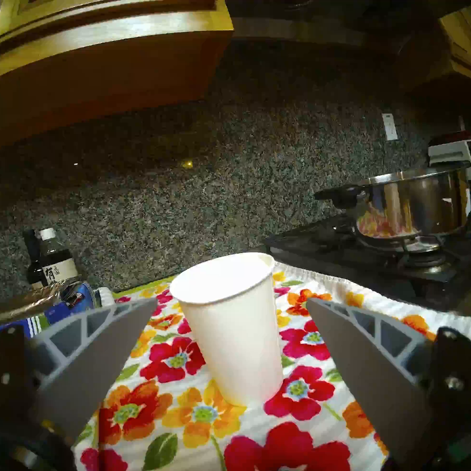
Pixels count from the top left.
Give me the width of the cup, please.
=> 6.4 cm
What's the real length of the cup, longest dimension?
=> 12.4 cm
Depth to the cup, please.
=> 15.2 cm
